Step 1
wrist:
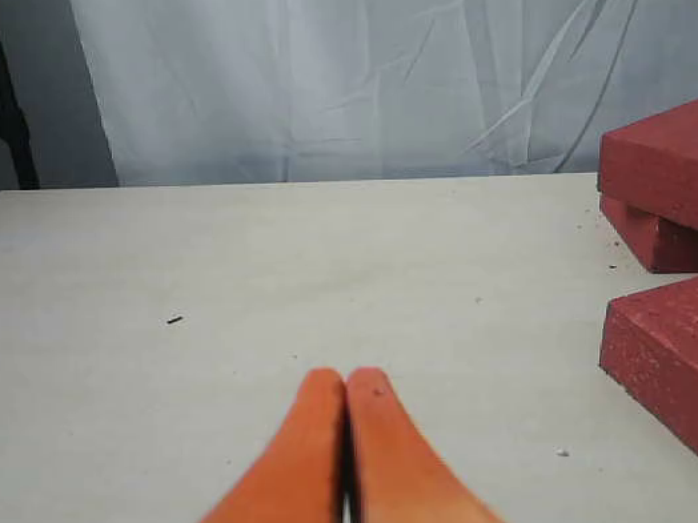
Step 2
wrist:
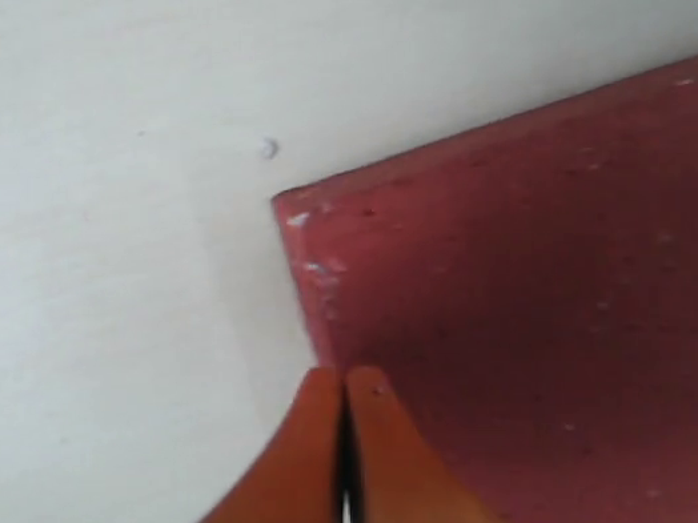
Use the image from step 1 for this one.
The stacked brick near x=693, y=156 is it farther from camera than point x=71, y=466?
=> Yes.
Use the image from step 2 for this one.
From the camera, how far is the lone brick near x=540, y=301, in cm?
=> 15.8
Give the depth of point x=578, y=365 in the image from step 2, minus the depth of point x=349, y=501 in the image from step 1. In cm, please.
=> 5.9
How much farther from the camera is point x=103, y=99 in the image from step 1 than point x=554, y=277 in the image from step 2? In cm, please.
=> 55.8
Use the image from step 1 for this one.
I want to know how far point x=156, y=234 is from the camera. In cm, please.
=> 61.0
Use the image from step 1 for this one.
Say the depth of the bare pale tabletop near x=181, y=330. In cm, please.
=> 47.6
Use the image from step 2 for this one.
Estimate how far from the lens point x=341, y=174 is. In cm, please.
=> 18.4
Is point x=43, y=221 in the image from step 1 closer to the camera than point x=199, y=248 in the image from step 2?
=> No.
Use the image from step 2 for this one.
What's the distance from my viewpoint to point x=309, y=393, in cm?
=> 10.5
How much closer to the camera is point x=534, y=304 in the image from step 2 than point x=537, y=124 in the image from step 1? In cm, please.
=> 55.9
